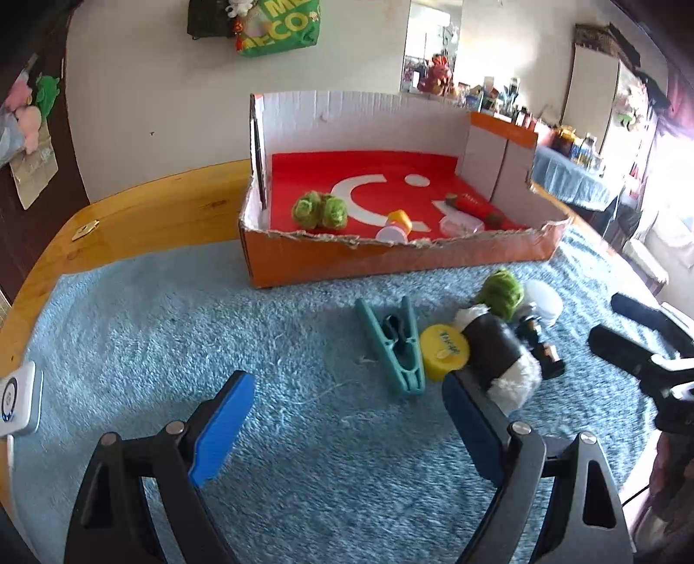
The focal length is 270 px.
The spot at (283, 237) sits 0.132 m from the camera.
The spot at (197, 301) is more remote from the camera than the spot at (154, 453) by 0.103 m.
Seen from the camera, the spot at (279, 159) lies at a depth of 0.277 m.
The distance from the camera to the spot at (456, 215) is 0.245 m.
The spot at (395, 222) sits 0.185 m from the camera.
